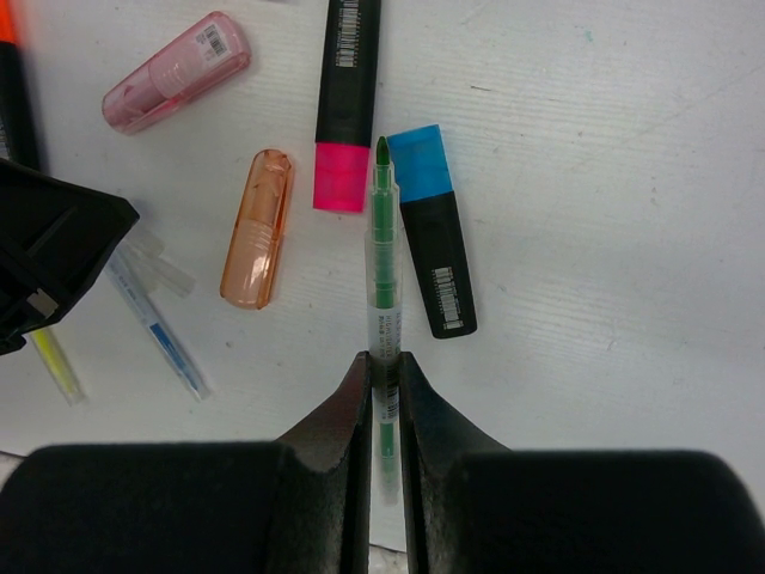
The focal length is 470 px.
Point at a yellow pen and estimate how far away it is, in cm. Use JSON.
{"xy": [43, 340], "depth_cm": 28.7}
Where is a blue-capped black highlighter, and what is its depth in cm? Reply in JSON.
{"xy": [428, 202], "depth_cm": 22.5}
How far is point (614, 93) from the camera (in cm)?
21.7
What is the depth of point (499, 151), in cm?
23.0
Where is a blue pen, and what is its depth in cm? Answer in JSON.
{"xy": [117, 269], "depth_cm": 26.6}
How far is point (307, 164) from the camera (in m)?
0.24
